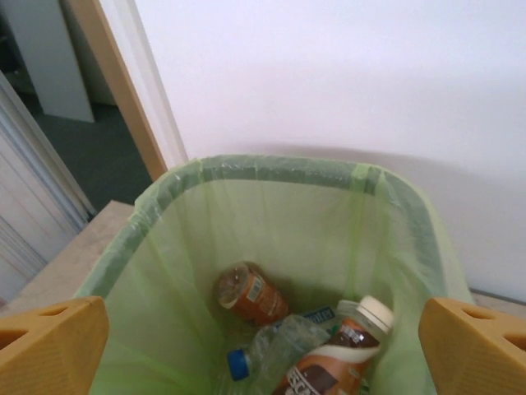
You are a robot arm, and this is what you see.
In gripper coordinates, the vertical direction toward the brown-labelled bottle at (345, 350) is down.
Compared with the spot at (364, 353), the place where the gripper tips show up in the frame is higher.
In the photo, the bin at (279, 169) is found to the right of the gripper.
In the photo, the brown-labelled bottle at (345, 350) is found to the right of the gripper.
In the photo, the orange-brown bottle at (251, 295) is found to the left of the gripper.
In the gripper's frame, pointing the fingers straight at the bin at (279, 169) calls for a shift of 0.015 m right and 0.046 m down.
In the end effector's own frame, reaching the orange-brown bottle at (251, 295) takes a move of 0.016 m left, 0.212 m down and 0.227 m forward.
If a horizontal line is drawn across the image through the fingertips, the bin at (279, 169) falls above it.
